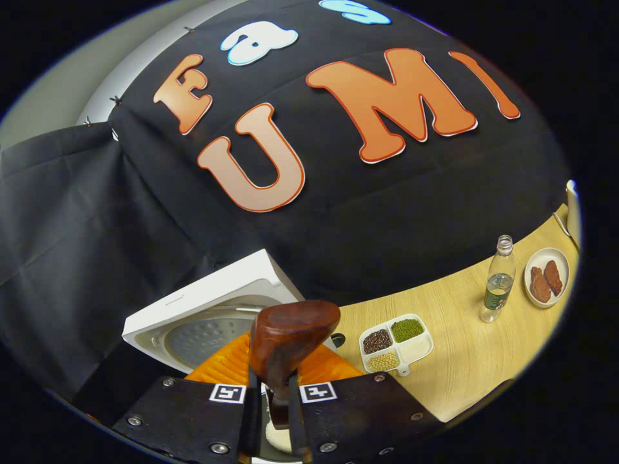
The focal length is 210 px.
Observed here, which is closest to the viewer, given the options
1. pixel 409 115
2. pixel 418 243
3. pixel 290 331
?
pixel 290 331

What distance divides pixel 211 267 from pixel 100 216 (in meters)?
0.549

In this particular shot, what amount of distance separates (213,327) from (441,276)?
669 millimetres

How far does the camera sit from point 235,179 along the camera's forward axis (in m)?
0.593

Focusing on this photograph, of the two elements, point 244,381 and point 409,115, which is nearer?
point 244,381

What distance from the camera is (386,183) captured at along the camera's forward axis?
1.592 feet

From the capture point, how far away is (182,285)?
69.0 cm

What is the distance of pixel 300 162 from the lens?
0.515 meters

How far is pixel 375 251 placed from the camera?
596mm

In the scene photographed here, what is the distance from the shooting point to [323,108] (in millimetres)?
415

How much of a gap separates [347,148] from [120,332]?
929mm

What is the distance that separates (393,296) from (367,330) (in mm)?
153

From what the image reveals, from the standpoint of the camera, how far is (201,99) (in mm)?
453

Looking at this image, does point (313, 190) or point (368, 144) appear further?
point (313, 190)

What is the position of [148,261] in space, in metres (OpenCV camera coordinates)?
(-0.634, 0.133, 0.636)

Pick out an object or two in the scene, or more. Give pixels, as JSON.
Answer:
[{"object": "tabletop", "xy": [461, 361]}, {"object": "plate", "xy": [547, 277]}, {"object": "bottle", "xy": [496, 280]}]

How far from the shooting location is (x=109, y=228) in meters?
0.512

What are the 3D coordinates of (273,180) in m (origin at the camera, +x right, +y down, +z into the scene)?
(-0.100, -0.169, 0.568)
